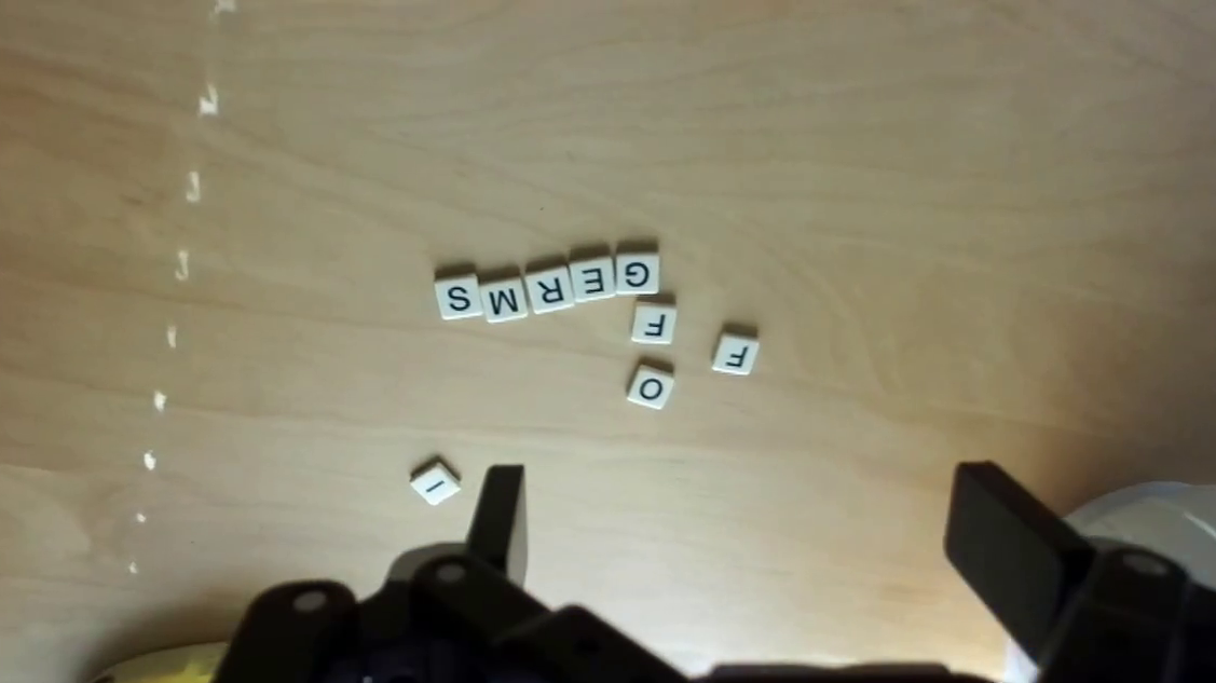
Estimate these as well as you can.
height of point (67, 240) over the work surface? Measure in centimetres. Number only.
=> 0.0
